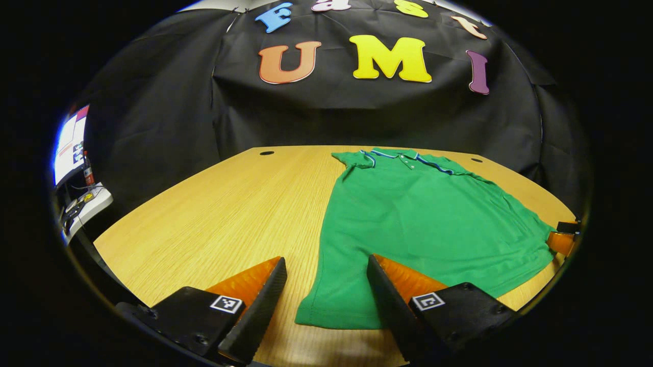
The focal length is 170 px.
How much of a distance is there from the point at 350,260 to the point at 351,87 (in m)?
0.663

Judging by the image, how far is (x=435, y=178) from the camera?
0.947 ft

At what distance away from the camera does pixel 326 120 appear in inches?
24.27

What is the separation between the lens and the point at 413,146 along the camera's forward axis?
61.7 cm

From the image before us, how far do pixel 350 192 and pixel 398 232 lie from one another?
0.357 feet

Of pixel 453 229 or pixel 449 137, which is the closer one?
pixel 453 229

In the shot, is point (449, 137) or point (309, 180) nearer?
point (309, 180)

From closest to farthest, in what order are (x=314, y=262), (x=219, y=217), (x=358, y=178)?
(x=314, y=262), (x=219, y=217), (x=358, y=178)

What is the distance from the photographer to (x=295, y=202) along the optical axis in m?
0.246

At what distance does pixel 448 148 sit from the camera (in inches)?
23.01

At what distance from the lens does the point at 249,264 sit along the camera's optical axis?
136 millimetres

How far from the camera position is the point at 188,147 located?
0.532 meters

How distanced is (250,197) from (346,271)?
20.5cm

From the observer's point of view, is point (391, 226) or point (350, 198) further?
point (350, 198)

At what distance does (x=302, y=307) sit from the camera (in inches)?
3.85

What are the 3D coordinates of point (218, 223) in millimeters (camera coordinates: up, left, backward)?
(-58, 152, -190)

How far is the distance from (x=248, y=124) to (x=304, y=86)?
0.326 m

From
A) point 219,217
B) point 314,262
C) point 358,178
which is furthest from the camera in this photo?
point 358,178

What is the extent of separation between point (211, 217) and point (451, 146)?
0.891 metres

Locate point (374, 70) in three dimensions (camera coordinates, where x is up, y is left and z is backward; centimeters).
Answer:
(54.2, -19.8, -48.0)

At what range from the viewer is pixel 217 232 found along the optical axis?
0.174 metres

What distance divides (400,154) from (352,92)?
0.353 metres

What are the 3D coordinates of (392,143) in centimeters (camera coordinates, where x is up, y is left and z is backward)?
(20.8, -28.3, -62.8)
